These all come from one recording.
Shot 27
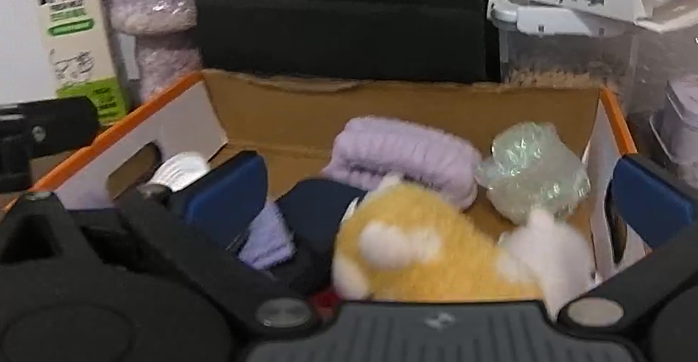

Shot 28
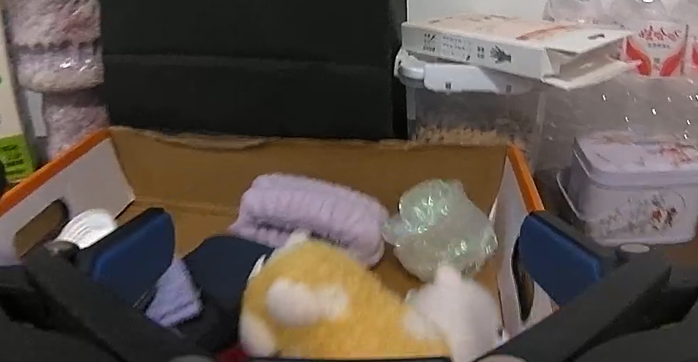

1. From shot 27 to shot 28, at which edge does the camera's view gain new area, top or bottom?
Top
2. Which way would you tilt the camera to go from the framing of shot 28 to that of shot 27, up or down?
Down
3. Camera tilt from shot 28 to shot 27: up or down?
Down
